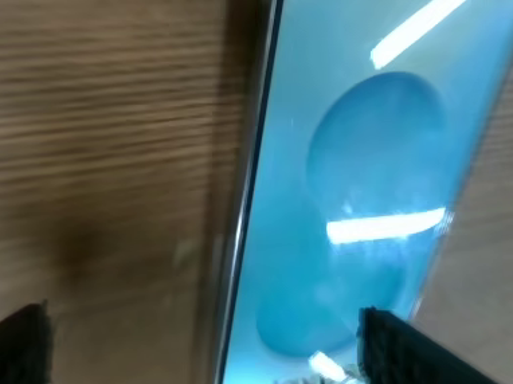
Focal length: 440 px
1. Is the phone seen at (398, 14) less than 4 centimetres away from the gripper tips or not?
no
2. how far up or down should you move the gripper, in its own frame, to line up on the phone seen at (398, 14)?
up by 6.2 centimetres
